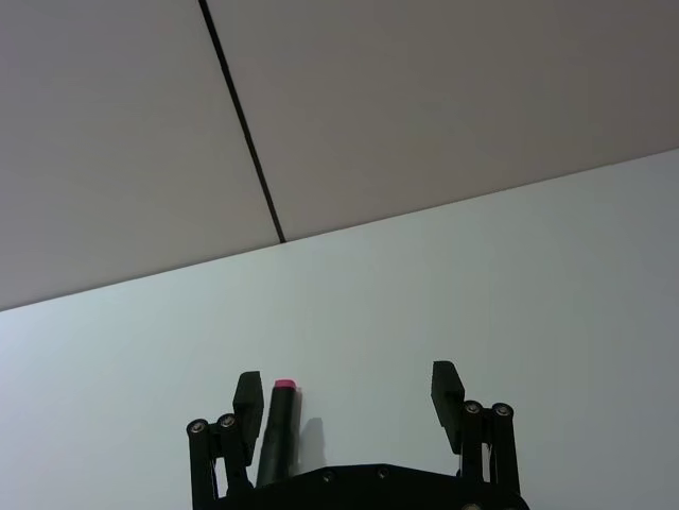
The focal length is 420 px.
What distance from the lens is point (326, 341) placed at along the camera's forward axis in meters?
0.278

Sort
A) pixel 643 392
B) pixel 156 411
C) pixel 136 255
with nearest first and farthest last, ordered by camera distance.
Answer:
pixel 643 392
pixel 156 411
pixel 136 255

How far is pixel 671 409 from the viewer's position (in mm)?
211

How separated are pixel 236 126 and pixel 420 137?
0.128 meters

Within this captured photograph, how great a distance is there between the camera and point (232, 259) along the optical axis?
0.341m

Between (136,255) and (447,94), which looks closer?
(447,94)

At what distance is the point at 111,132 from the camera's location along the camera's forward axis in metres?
0.258

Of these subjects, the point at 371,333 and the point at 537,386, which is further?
the point at 371,333

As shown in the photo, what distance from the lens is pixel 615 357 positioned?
0.772 ft

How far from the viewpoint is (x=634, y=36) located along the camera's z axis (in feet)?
0.889

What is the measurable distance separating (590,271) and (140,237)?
12.68 inches

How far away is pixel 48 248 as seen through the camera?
0.308m

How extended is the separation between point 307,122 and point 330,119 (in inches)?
0.61

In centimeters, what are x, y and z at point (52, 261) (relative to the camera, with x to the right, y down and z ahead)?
(-21.7, 0.5, 31.7)

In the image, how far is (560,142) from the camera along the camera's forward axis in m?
0.320

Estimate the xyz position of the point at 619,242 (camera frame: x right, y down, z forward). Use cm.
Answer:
(19.8, -0.9, 29.1)

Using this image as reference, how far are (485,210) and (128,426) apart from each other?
0.297 metres

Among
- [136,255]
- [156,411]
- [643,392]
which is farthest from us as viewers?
[136,255]

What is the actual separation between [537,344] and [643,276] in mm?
90

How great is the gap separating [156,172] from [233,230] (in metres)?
0.071

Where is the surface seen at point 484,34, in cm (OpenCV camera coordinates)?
(9.1, -13.5, 25.4)

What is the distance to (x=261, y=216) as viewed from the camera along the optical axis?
1.054ft
